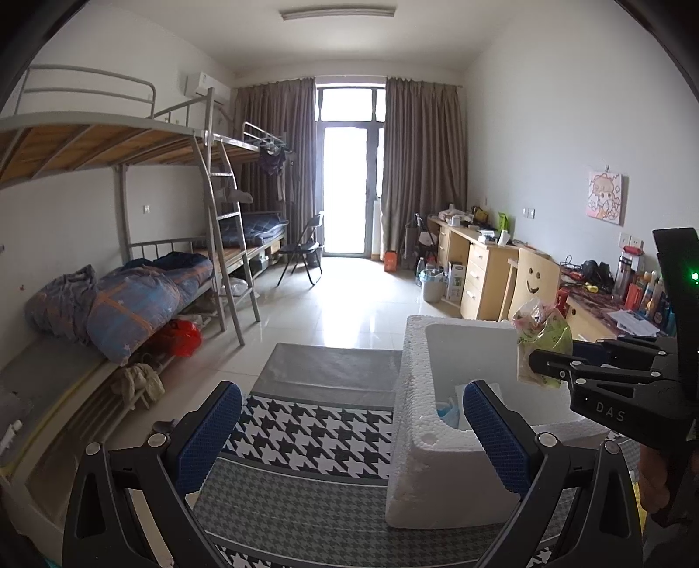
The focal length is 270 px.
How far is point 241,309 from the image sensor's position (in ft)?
7.482

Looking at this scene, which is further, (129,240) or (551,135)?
(129,240)

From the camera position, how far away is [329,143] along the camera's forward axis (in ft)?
10.915

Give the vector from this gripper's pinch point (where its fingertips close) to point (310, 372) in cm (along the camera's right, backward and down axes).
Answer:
(-6.9, -31.5, 8.1)

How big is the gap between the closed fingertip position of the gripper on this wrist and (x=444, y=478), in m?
0.105

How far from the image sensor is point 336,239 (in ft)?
12.740

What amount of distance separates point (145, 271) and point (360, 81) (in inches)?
142.84

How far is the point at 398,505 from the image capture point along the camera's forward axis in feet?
0.572

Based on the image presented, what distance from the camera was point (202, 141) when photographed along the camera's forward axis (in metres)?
1.413

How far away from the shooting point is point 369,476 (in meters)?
0.267

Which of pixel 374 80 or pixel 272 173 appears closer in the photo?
pixel 272 173

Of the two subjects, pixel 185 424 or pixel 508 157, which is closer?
pixel 185 424

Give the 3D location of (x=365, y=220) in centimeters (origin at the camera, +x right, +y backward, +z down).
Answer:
(19.8, -375.0, -120.3)

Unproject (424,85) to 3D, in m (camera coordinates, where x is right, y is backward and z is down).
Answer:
(1.031, -2.739, -3.063)

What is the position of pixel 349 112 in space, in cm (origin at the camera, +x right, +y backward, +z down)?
(-2.9, -313.5, -273.2)

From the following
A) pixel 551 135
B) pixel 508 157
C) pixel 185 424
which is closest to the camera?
pixel 185 424

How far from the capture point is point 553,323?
17.1cm

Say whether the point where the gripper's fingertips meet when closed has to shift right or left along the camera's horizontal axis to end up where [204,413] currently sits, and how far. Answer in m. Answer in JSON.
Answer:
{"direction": "left", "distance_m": 0.051}

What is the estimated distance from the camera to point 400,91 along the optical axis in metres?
2.805

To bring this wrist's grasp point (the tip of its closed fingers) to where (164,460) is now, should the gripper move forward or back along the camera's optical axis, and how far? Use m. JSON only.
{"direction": "back", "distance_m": 0.075}

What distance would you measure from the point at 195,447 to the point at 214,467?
0.885 ft

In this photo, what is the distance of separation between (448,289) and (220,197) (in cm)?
219.3

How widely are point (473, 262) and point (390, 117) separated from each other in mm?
2496

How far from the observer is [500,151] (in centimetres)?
221.1

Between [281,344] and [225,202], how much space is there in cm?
168.7

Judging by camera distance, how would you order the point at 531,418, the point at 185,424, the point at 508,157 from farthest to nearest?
the point at 508,157 → the point at 531,418 → the point at 185,424

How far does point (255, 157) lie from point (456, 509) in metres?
3.209
